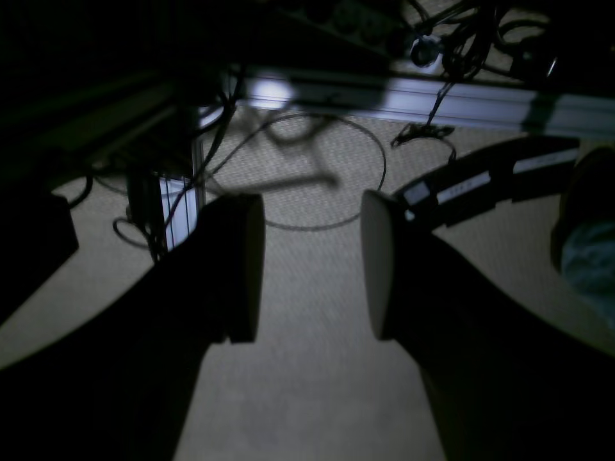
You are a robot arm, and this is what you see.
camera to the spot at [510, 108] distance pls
43.9 cm
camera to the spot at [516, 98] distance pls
43.4 cm
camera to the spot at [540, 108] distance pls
43.7 cm
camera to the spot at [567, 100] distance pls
43.1 cm
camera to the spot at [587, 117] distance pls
43.5 cm
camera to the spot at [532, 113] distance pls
43.9 cm
